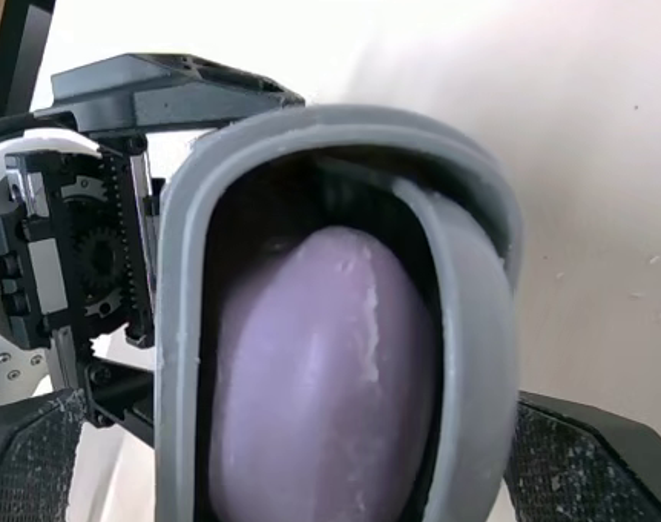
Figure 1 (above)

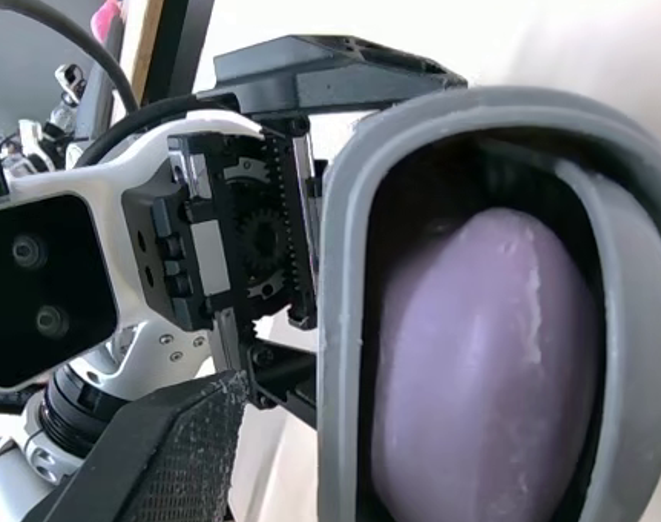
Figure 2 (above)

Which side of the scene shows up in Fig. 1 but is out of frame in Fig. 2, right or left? right
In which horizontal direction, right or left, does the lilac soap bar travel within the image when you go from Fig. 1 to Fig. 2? right
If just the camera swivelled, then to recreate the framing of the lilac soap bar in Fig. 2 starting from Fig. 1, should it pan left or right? left
